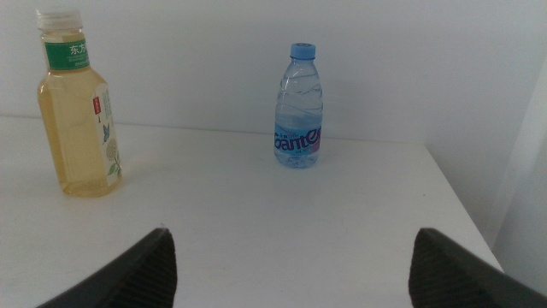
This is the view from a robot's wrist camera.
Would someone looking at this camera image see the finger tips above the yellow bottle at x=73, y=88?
no
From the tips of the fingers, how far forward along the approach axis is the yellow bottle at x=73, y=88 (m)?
0.290 meters
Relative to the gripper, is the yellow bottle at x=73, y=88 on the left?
yes
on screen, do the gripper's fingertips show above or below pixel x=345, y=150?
below
